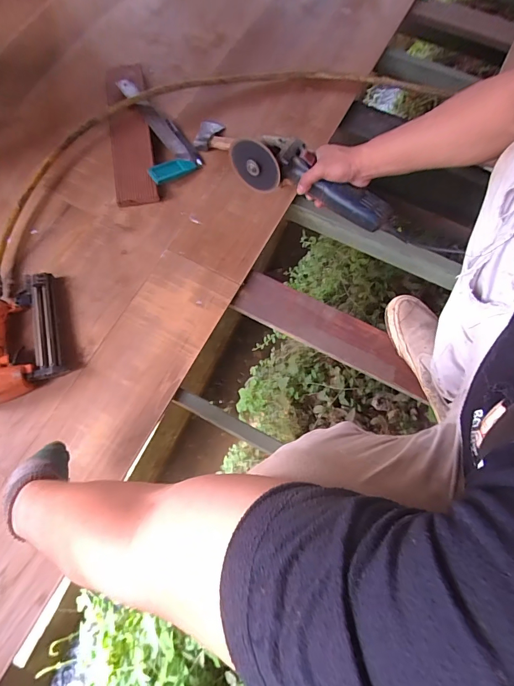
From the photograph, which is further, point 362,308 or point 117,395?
point 362,308

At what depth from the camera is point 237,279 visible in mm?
729

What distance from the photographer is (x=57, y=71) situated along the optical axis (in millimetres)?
922

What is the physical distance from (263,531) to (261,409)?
6.312 feet

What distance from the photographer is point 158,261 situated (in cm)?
74.6

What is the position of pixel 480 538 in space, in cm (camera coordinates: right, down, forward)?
(7.6, 6.7, 12.6)

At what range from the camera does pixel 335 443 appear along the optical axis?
1.013 feet

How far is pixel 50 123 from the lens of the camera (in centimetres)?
92.2

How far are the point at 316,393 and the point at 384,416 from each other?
332 mm

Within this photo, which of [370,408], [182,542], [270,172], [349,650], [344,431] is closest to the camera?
[349,650]

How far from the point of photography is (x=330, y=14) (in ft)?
3.15

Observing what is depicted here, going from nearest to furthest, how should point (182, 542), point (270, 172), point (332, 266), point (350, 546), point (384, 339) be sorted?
point (350, 546) → point (182, 542) → point (270, 172) → point (384, 339) → point (332, 266)

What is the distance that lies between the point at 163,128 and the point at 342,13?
0.60 meters

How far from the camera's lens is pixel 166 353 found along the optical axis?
690 millimetres

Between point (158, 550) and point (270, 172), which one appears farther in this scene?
point (270, 172)

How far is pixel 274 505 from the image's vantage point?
0.638ft

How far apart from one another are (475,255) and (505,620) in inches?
15.81

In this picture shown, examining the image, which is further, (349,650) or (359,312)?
(359,312)

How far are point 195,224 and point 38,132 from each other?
513 millimetres

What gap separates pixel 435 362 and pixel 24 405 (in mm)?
704

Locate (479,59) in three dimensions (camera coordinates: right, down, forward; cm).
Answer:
(56.5, -71.9, 93.4)

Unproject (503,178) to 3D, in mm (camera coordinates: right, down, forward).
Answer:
(256, -170, 382)

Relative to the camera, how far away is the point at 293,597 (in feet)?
0.52
